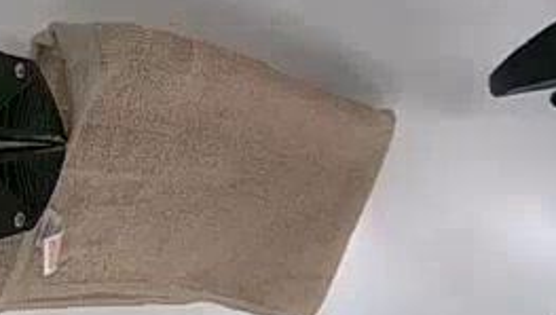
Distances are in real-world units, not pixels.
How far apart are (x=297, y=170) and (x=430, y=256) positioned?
20.7 cm

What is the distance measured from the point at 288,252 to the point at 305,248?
0.01 metres

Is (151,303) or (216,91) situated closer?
(216,91)

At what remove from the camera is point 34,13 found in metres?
0.23

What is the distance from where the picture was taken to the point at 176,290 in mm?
321

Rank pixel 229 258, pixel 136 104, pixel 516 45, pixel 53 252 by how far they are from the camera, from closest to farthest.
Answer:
pixel 136 104
pixel 53 252
pixel 229 258
pixel 516 45

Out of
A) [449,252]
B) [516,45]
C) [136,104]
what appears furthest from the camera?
[449,252]

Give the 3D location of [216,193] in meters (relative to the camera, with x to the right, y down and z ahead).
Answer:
(-0.041, 0.023, 0.298)

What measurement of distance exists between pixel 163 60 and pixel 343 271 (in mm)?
262

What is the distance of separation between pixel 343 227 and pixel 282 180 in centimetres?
6.5

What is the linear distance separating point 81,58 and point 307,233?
7.76 inches

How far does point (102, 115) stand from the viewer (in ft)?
0.76

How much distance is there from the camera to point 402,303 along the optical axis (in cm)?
47.0

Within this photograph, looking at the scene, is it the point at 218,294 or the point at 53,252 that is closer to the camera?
the point at 53,252

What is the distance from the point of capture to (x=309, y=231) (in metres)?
0.34

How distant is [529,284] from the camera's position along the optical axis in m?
0.54

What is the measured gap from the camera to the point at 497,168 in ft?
1.42

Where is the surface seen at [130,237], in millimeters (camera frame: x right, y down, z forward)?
(-95, 52, 287)

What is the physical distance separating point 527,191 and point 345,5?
0.928 feet

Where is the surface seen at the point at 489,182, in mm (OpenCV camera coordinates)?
(186, 22, 437)

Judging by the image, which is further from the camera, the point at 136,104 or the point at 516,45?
the point at 516,45

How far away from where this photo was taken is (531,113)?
1.364 feet

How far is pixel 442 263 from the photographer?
0.47 metres
